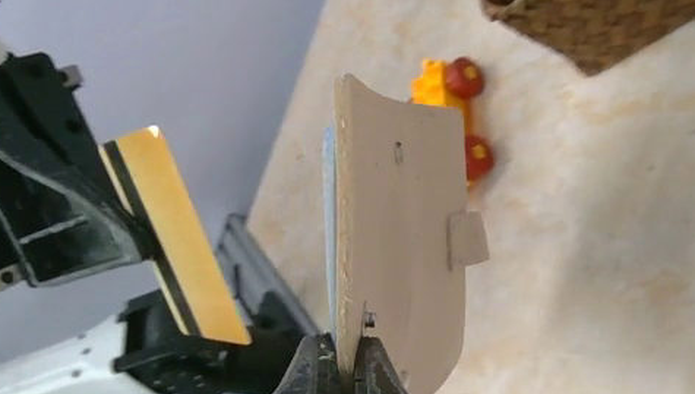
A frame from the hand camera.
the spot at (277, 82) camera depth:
81 cm
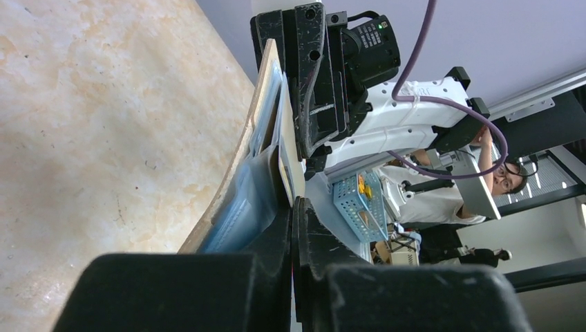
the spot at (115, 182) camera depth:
32 cm
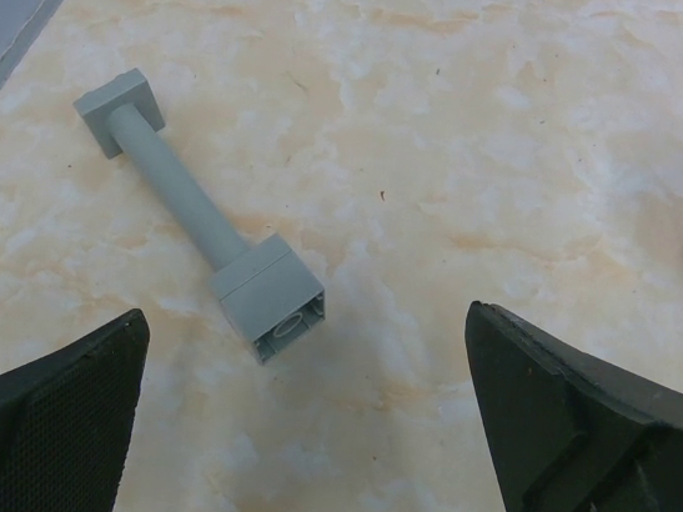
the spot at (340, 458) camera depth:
19 cm
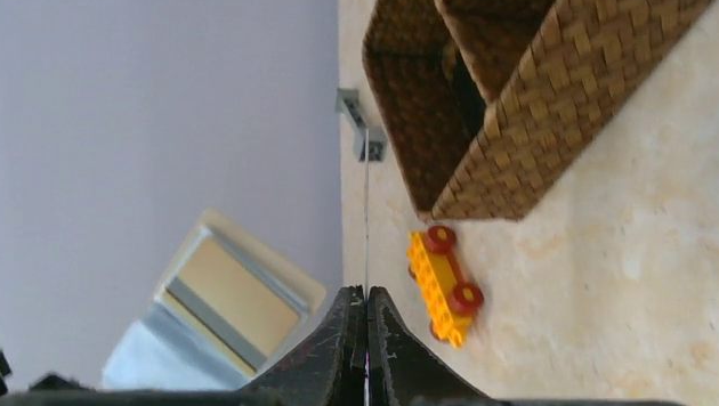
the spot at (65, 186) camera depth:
71 cm
